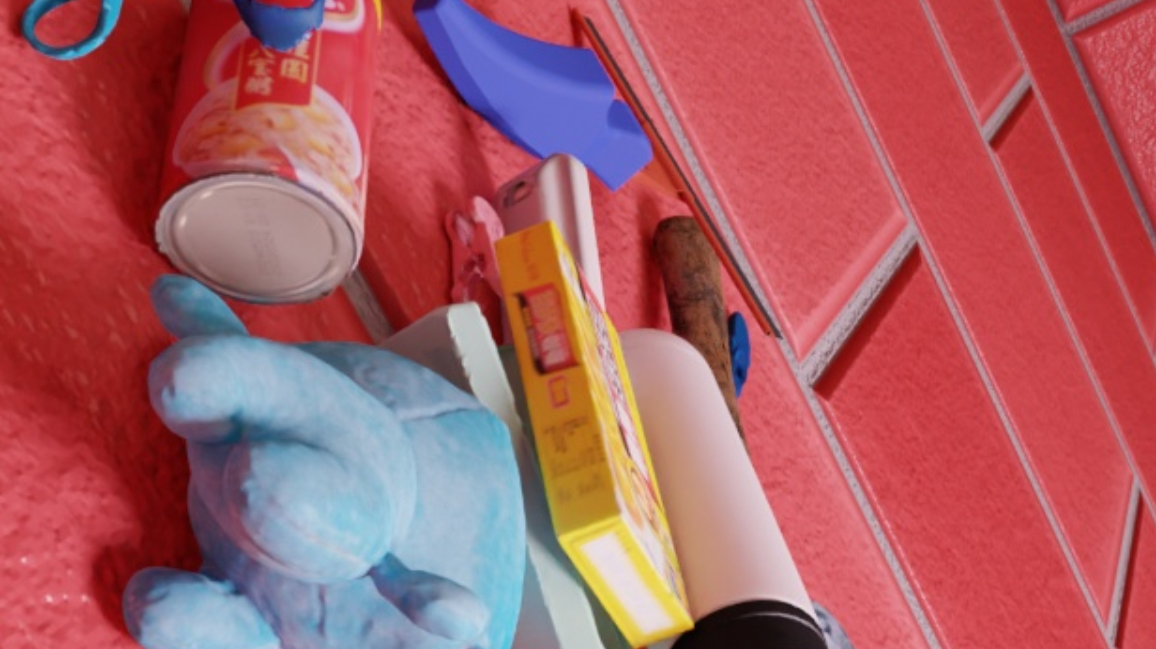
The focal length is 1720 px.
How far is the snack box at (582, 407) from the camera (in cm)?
63.1
